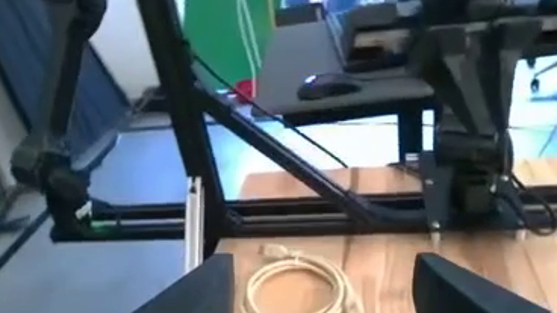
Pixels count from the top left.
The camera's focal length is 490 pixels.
the surface at 108,165 camera distance	3.0 metres
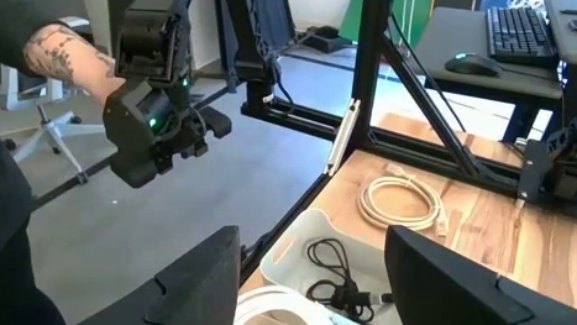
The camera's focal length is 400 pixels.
the surface at 524,15 camera distance	1.3 metres
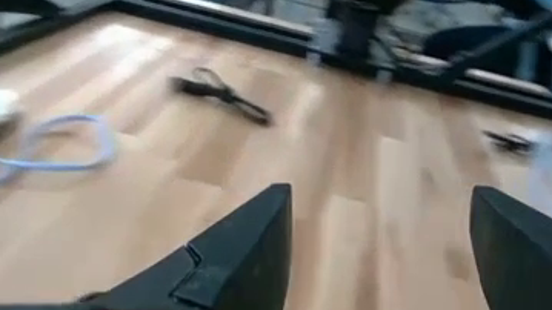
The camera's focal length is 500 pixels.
the surface at 508,114 camera distance	0.7 metres
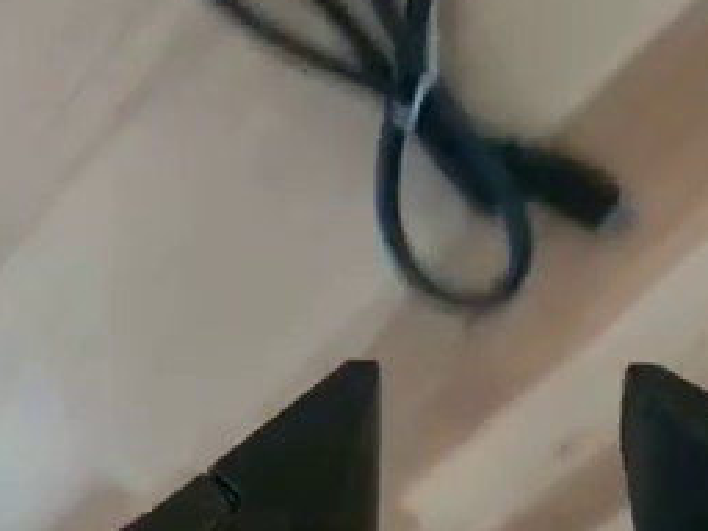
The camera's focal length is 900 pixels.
the surface at 576,358 camera distance	0.2 metres
